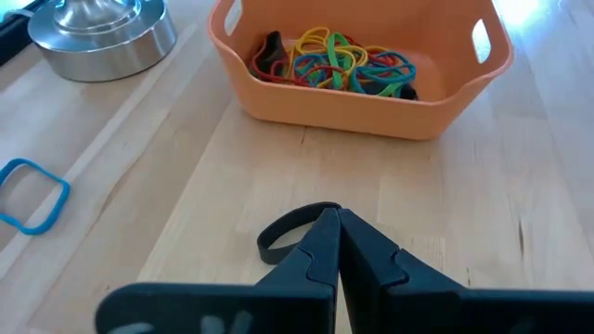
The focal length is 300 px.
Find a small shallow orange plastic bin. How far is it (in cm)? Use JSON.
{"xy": [423, 28], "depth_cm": 29.0}
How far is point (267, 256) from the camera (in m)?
0.185
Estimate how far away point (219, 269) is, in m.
0.186
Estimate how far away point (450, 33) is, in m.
0.281
